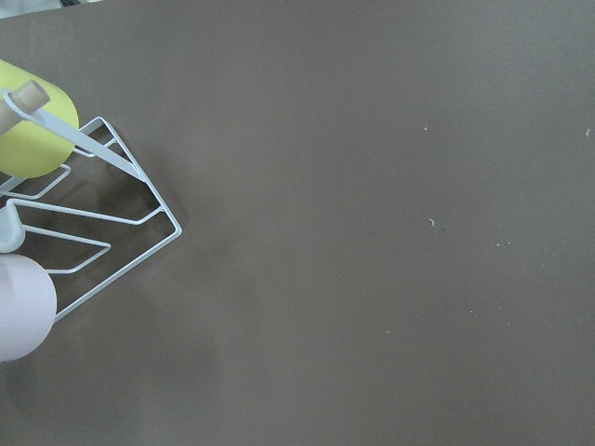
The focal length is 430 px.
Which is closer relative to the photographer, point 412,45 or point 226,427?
point 226,427

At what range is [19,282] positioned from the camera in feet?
0.90

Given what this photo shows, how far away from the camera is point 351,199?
0.39 meters

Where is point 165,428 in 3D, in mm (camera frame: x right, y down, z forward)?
(-113, 174, 369)

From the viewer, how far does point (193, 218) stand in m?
0.39

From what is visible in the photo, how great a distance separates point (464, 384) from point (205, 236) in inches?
10.14

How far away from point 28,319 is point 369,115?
0.31 metres

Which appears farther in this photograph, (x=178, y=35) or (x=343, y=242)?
(x=178, y=35)

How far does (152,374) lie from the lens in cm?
37.5

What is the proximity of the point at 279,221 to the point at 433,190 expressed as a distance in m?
0.14

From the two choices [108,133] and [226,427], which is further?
[108,133]

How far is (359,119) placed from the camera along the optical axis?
39.7cm

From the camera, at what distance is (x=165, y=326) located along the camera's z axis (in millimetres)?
380

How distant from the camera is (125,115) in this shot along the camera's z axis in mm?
403

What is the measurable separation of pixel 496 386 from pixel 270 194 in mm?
256

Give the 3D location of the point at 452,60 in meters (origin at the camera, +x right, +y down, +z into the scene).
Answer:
(0.143, -0.153, 0.401)

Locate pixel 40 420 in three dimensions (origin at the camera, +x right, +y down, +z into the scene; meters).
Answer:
(-0.223, 0.169, 0.373)

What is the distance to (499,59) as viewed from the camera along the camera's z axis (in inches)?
15.77

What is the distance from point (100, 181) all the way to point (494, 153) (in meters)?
0.36

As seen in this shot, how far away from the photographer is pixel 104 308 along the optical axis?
0.38 metres

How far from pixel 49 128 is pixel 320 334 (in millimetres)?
255
